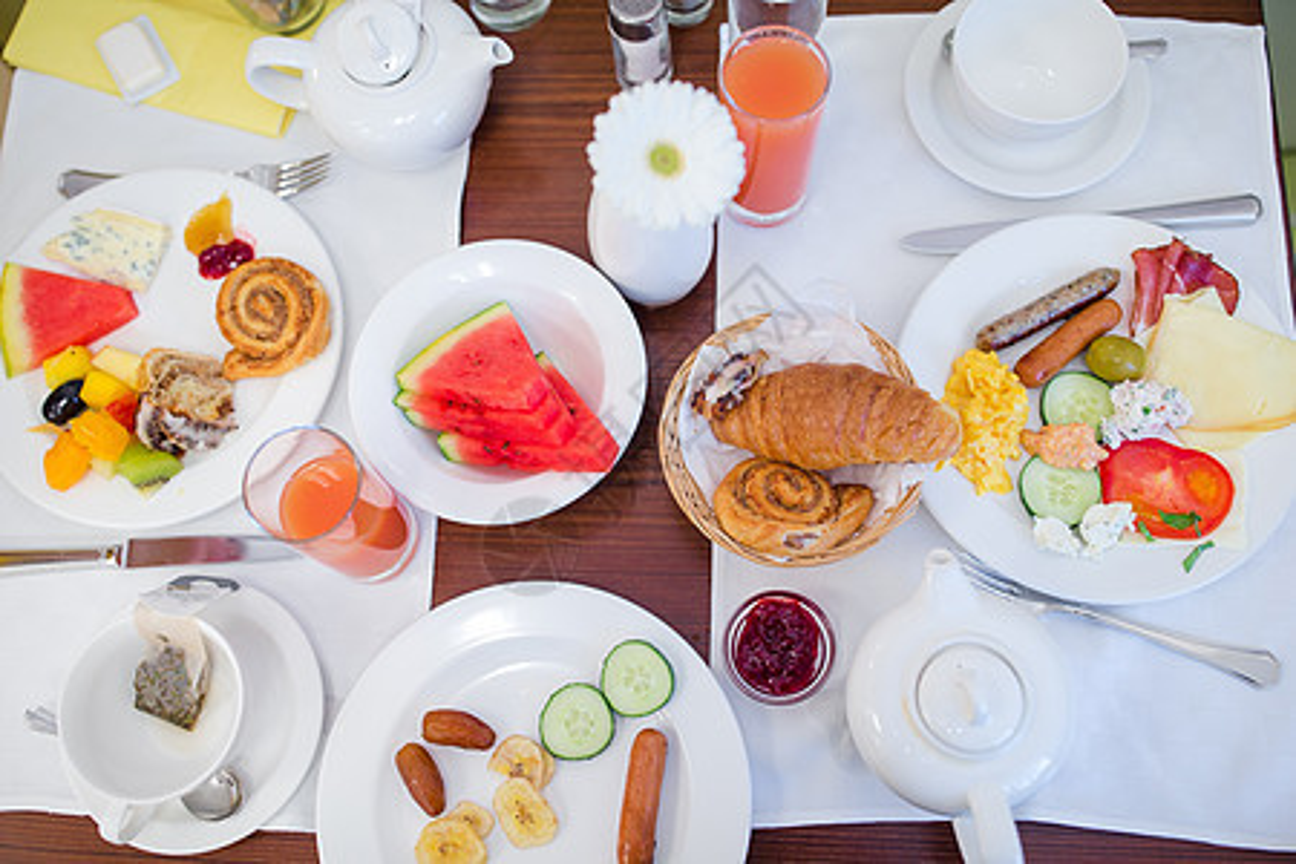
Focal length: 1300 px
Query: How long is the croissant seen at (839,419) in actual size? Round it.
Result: 14 cm
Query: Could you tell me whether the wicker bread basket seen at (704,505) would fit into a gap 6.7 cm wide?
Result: no
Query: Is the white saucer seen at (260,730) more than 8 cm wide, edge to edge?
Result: yes
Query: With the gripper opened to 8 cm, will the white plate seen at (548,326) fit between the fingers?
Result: no
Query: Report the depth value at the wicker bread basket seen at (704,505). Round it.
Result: 77 cm
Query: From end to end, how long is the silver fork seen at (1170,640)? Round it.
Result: 20 cm
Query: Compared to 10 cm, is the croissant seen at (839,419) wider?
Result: no
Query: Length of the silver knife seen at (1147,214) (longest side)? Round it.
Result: 23 cm
